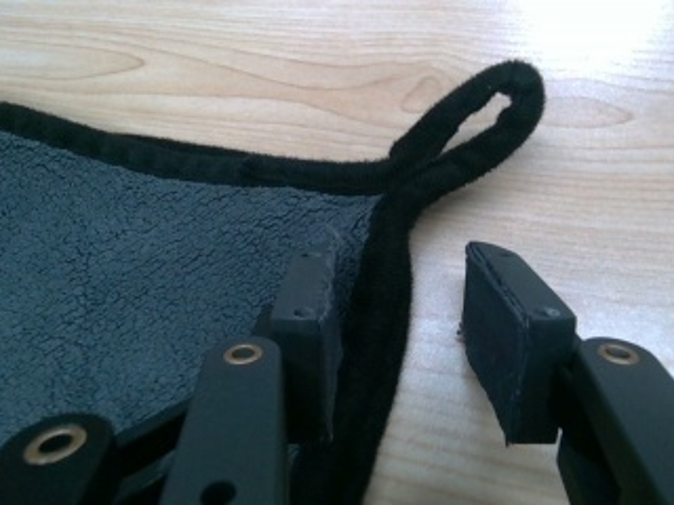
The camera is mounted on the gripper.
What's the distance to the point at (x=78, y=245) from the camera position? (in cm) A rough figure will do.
around 13cm
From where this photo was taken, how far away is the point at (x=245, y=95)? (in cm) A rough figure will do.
around 16cm
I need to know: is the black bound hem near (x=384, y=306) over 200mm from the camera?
no
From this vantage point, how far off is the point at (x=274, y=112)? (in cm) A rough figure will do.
around 15cm
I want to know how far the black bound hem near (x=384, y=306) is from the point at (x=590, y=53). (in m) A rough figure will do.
around 0.10m
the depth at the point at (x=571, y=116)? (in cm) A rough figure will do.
around 12cm
